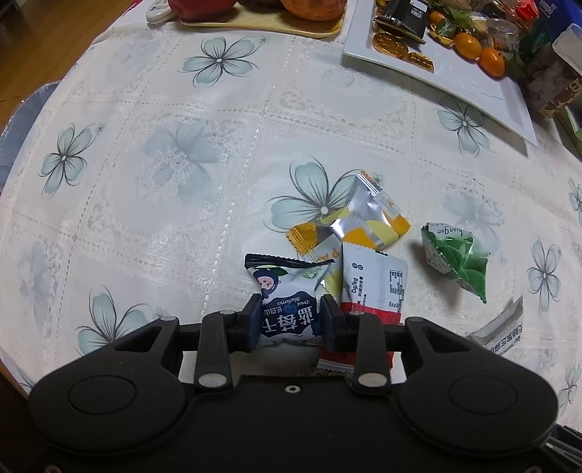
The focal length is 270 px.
Which one is closer up, the yellow-and-silver packet at (x=367, y=218) or the white plate at (x=473, y=91)? Reply in plain English. -> That's the yellow-and-silver packet.
What distance separates the green packet at (x=454, y=258) from the camera? Reply in plain English. -> 0.156 metres from the camera.
Find the depth of the red-and-white packet at (x=374, y=280). Reply in plain English. -> It's 0.155 metres away.
Camera distance of the blue-and-white blueberry packet at (x=287, y=302)? Reply in plain English. -> Maybe 0.144 metres.
Let me know the depth of pixel (x=361, y=229). Reply in plain English. -> Its depth is about 0.170 metres.
How far from the camera would you say pixel (x=401, y=98) is? Reply in plain English. -> 0.219 metres.
Of the two, pixel (x=323, y=74) and pixel (x=128, y=208), which one is farther back? Reply in plain English. -> Pixel (x=323, y=74) is more distant.
